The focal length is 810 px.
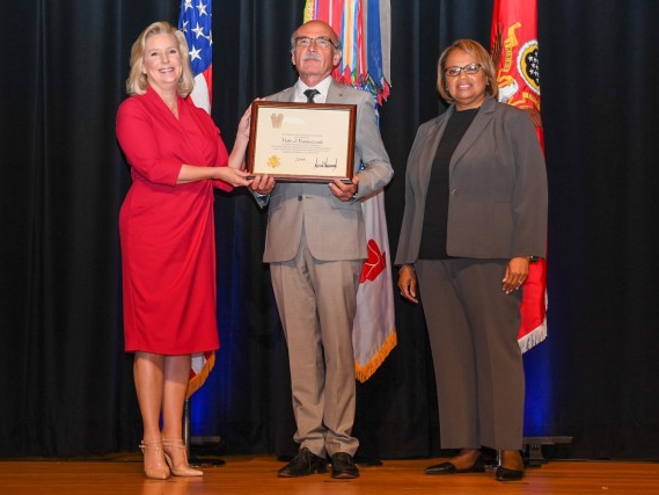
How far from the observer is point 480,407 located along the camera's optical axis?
3.21m

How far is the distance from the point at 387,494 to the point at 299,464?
19.0 inches

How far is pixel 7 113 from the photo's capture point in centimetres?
394

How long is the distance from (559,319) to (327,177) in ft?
5.17

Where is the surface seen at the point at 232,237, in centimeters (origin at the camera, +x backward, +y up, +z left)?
(-399, 5, 48)

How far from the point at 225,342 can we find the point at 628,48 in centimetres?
245

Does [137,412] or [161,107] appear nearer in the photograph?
[161,107]

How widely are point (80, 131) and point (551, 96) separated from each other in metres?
2.32

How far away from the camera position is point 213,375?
392 cm

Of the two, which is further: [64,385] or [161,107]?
[64,385]

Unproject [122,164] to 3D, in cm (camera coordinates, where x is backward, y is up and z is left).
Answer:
(-397, 41, 102)

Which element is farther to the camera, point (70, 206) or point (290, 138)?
point (70, 206)

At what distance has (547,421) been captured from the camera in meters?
3.90

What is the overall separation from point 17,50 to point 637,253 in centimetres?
318

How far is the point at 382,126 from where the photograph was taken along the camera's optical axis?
3980mm

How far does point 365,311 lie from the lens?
366 cm

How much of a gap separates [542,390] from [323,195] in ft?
5.10

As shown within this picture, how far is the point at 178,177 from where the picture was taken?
3.09 m

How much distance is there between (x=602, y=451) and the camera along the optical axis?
3870 millimetres

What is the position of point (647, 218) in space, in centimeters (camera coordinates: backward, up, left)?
(-394, 14, -154)

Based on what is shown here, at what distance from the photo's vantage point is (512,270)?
10.2 ft
